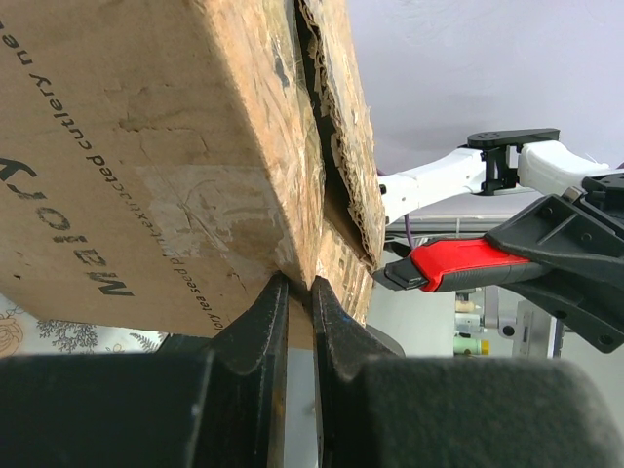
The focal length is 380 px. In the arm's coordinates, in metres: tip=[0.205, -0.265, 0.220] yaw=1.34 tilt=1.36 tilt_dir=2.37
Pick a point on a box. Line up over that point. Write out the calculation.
Box: at (176, 141)
Where the gripper would land: (158, 282)
Offset right in the picture ≈ -0.058 m, after correcting for the viewing angle (in raw pixels, the point is right of the landing spot)
Offset up in the picture ≈ 0.039 m
Picture right, in the arm's axes = (cos(yaw), sin(yaw)) = (cos(1.34), sin(1.34)) = (0.229, 0.973)
Picture up, in the arm's axes = (-sin(yaw), cos(yaw)) = (-0.973, 0.229)
Move = offset right × picture right + offset up × picture up = -0.058 × (0.229, 0.973) + 0.039 × (-0.973, 0.229) = (-0.051, -0.048) m
Target = tip + move = (0.205, -0.265) + (-0.051, -0.048) = (0.154, -0.313) m
Distance to move = √((-0.051)² + (-0.048)²) = 0.070 m
Lined up before the move (within 0.02 m)? 0.070 ≥ 0.02, so no
